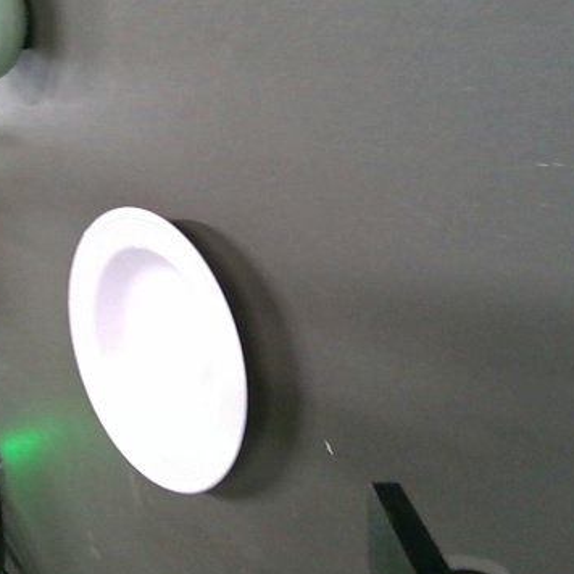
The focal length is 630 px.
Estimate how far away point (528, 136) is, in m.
0.275
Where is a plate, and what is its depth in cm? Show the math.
Position in the image: (157, 347)
Endpoints: (119, 208), (196, 491)
Apparent size = sqrt((196 - 119)**2 + (491 - 208)**2) = 293 px
Actual size ~ 21.5 cm
Depth = focal length * actual size / apparent size = 630 * 21.5 / 293 = 46.2 cm
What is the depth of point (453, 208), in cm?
30.5
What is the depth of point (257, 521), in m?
0.469
